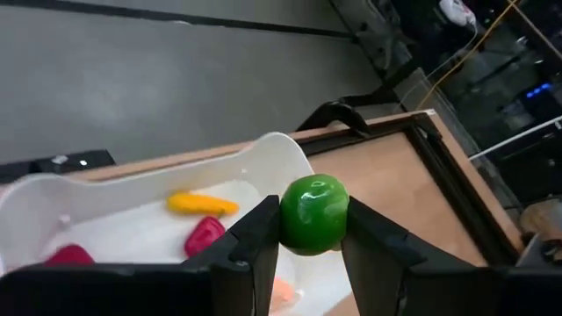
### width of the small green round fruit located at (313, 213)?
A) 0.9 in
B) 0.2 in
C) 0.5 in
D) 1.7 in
A) 0.9 in

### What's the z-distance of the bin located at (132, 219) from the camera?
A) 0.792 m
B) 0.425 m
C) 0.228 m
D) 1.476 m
C) 0.228 m

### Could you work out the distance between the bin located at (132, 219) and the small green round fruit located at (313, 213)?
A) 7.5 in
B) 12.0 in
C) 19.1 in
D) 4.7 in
A) 7.5 in

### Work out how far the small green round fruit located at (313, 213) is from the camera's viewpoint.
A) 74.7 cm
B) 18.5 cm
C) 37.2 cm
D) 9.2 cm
D) 9.2 cm

